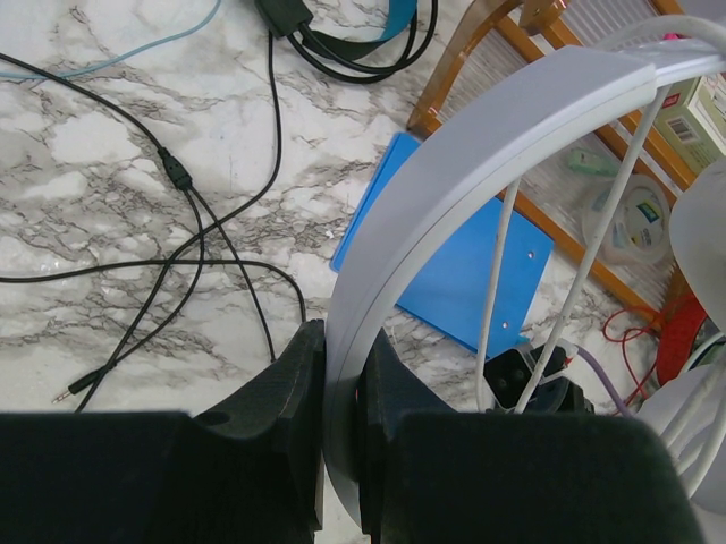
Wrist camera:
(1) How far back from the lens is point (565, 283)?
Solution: 22.1 in
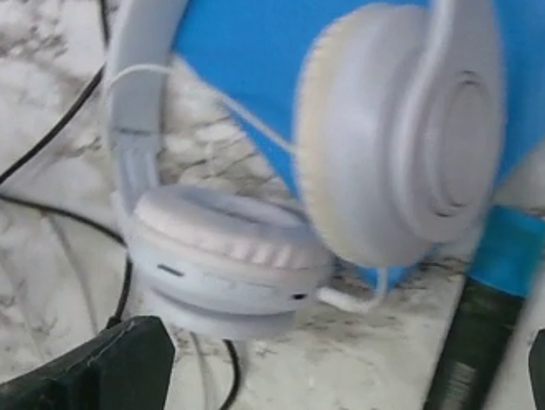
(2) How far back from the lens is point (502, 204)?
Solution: 10.6 in
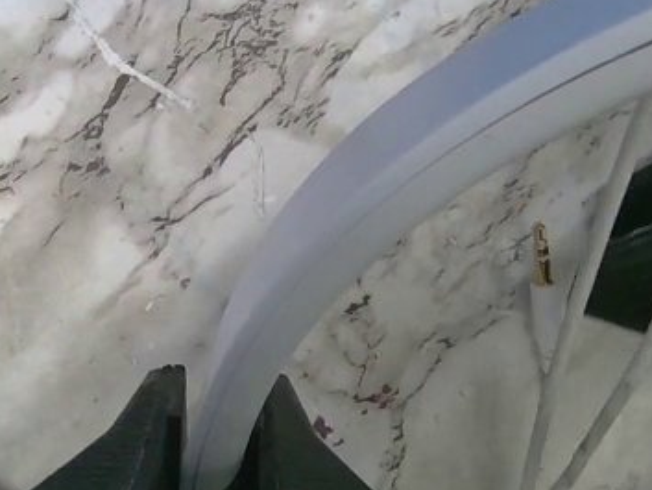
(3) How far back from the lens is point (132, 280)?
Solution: 6.4 in
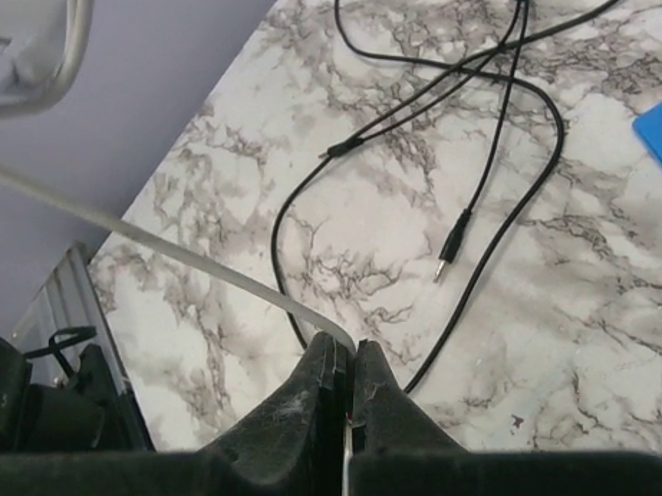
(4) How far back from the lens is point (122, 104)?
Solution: 26.2 in
